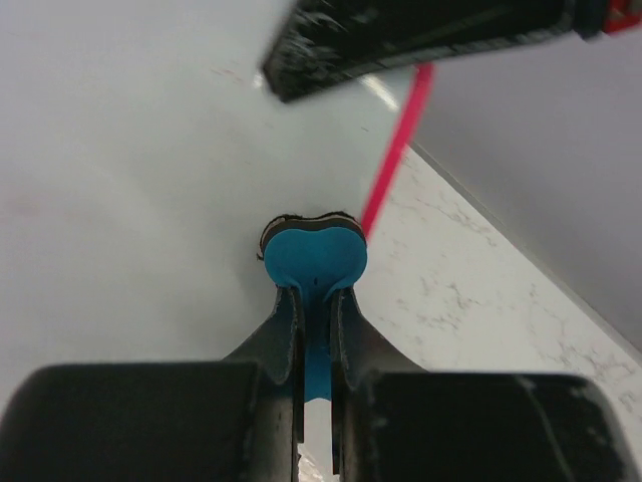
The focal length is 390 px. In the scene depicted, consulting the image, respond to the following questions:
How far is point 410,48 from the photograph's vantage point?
4.23 inches

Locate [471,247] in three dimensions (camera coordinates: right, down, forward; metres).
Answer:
(0.137, 0.005, 0.371)

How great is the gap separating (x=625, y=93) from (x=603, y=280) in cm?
17.3

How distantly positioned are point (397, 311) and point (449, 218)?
11.6 centimetres

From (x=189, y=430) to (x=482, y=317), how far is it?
0.344m

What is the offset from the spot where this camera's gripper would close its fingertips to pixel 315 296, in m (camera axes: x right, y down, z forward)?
(-0.002, -0.001, -0.024)

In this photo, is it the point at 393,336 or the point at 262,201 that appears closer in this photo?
the point at 262,201

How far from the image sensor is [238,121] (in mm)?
122

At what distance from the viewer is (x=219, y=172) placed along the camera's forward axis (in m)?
0.129

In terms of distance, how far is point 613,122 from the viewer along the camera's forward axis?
1.111 feet

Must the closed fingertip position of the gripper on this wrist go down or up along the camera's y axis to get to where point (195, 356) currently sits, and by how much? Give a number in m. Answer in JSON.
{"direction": "down", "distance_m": 0.028}

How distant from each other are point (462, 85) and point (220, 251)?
1.189ft

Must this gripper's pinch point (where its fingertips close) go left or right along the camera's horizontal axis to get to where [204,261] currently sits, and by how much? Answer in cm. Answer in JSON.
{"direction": "left", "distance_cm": 4.3}

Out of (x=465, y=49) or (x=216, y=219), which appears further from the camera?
(x=216, y=219)

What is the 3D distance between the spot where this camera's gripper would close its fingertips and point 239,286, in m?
0.032

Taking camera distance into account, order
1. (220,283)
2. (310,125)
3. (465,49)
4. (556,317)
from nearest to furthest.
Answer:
(465,49)
(310,125)
(220,283)
(556,317)

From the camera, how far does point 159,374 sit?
0.116ft

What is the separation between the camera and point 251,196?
0.440 feet

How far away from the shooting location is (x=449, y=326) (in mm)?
329

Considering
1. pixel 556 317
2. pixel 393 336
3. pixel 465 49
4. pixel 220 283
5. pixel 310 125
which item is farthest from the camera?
pixel 556 317

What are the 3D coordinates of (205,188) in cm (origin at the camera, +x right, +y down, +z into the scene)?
(-4.0, -1.8, 13.1)

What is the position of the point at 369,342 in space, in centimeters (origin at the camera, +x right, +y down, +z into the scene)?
(1.0, 2.3, 9.0)

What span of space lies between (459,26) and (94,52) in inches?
3.94

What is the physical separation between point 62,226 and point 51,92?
4.3 centimetres

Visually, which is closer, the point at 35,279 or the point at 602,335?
the point at 35,279

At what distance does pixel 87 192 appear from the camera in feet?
0.419

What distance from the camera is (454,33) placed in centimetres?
10.3
